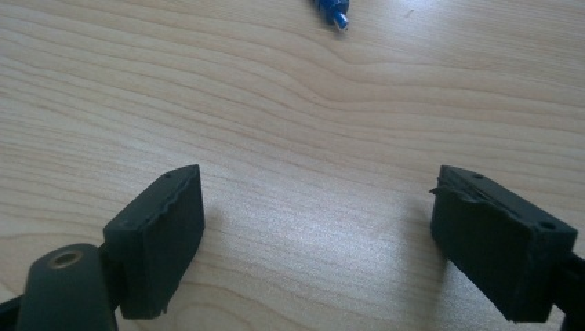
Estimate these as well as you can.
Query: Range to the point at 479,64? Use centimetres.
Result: 14.1 centimetres
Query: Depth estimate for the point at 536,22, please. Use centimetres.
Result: 15.4 centimetres
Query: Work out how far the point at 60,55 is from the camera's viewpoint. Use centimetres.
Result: 14.4 centimetres
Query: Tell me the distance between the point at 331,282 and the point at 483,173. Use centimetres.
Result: 7.2 centimetres
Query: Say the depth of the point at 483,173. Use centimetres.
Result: 11.4 centimetres
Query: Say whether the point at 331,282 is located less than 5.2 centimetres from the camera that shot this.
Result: nope
